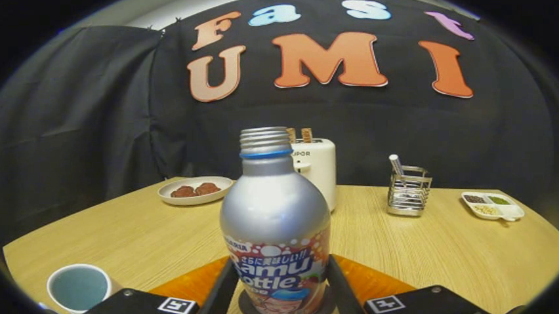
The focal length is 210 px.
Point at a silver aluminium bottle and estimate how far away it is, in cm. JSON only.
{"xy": [274, 209], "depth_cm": 10.5}
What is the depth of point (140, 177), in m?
0.801
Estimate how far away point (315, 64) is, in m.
0.590
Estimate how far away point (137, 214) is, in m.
0.451
